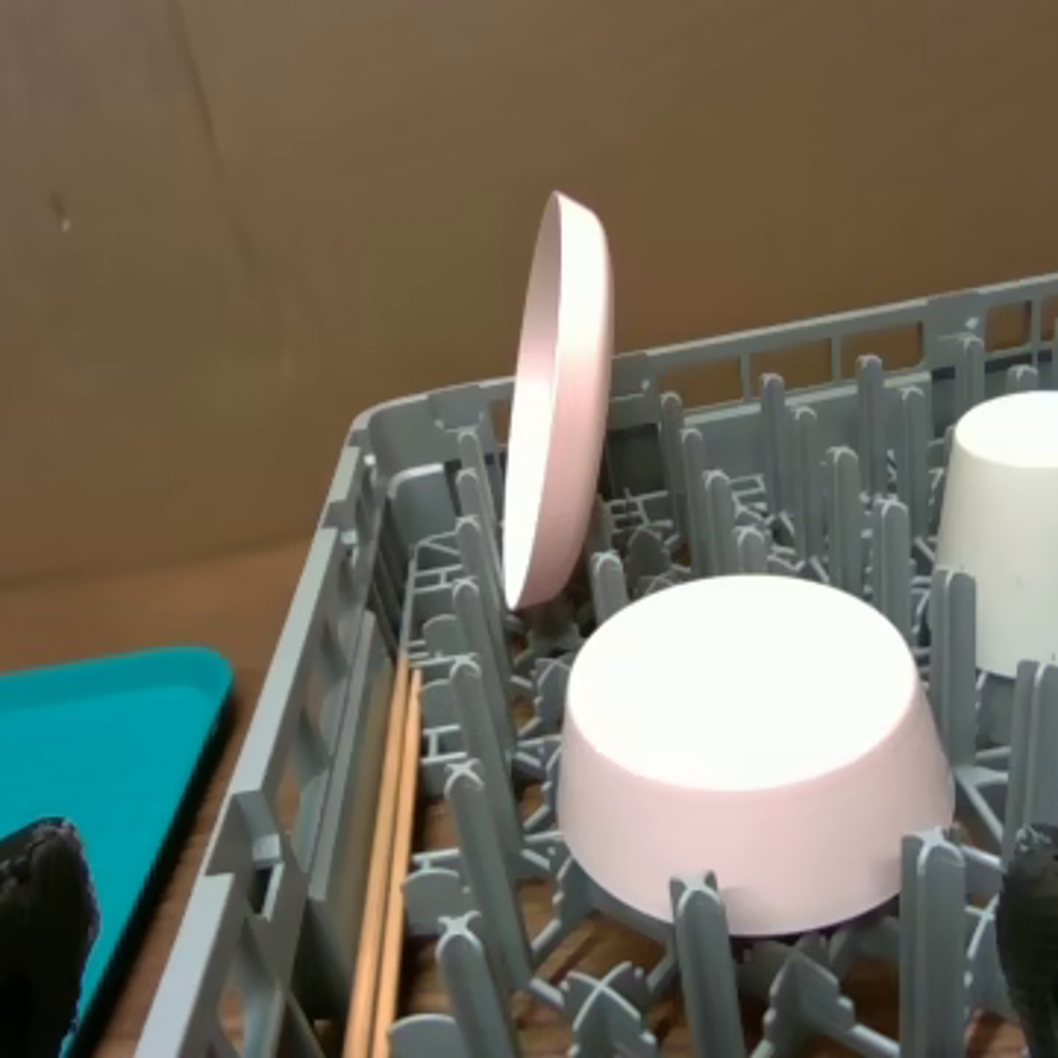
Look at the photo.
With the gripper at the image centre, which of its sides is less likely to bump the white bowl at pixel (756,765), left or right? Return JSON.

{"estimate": "left"}

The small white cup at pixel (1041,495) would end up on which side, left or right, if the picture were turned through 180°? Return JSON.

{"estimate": "left"}

